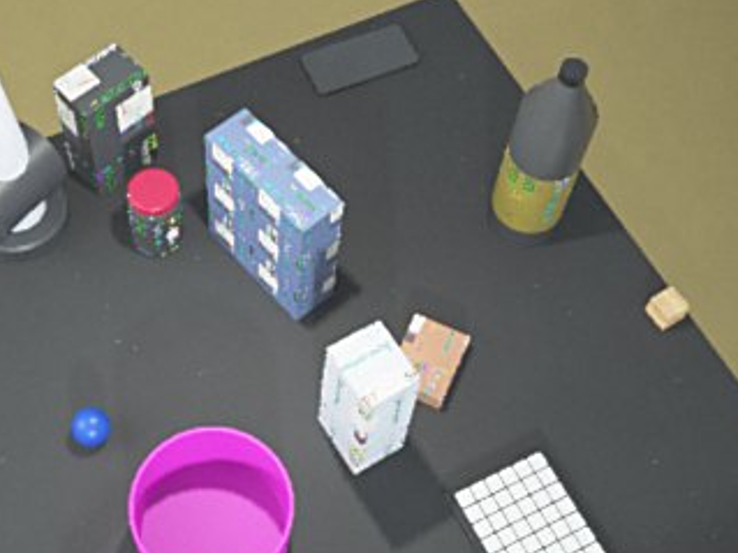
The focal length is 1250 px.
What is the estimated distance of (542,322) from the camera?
154.8cm

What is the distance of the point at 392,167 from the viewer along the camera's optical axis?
1.641 metres

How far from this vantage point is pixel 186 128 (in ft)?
5.396

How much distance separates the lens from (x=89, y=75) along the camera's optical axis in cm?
145.6

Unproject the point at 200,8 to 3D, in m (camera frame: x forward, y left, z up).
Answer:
(2.592, 0.357, 0.568)

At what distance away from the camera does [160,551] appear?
1.366m

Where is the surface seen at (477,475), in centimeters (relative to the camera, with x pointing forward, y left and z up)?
(143.3, -12.1, -22.3)

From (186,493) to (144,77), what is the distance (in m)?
0.489

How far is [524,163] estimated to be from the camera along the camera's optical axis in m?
1.450

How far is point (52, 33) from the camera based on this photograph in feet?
8.295

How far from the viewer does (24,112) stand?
2427 mm

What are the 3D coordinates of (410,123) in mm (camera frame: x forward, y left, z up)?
(1678, -55, 206)

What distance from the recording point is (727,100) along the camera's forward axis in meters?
2.580
